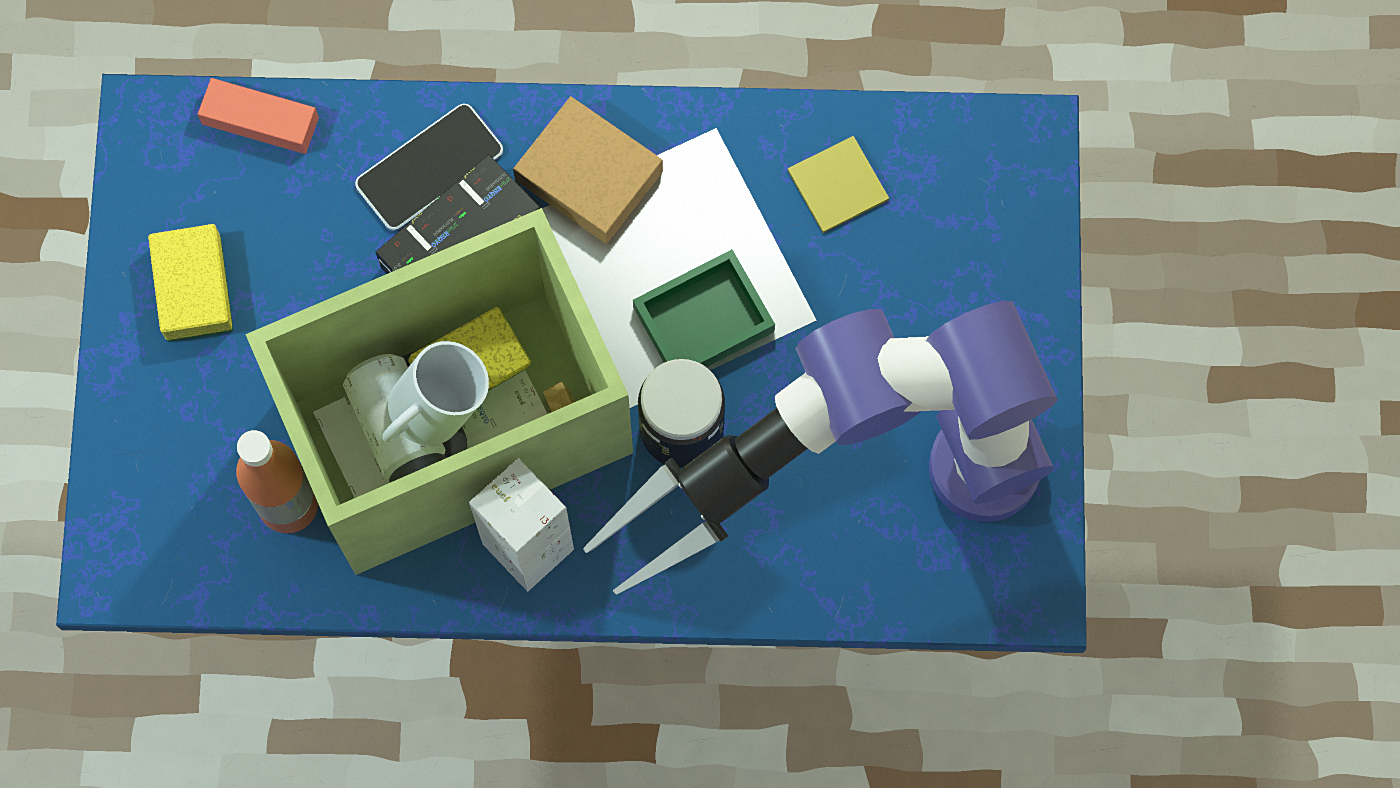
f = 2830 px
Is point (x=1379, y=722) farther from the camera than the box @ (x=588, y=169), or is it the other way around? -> Point (x=1379, y=722).
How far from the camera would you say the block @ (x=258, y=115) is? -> Looks like 289 centimeters.
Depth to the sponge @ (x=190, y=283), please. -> The camera is 283 centimeters from the sponge @ (x=190, y=283).
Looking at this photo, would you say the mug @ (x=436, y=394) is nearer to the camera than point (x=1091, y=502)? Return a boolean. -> true
